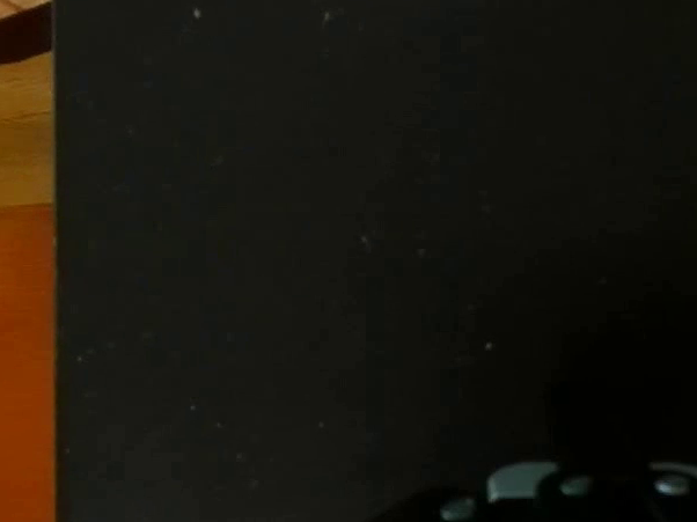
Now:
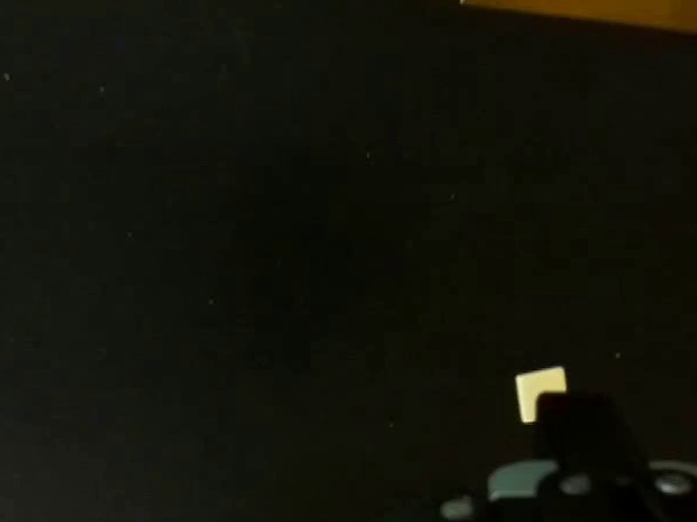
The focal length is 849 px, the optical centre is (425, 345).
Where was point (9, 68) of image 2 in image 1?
out of view
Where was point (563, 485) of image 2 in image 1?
on the gripper
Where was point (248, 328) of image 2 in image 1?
[550, 394]
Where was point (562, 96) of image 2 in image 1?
out of view
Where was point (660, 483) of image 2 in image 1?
on the gripper
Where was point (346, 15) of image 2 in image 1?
out of view
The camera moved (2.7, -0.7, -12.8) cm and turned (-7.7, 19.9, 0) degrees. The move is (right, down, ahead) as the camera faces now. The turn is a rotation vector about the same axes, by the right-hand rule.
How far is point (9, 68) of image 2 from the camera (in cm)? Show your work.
In image 1: out of view, so can't triangulate
Estimated depth ≈ 26.9 cm
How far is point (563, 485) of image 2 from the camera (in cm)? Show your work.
In image 1: it moves with the camera, so can't triangulate
Estimated depth ≈ 12.9 cm
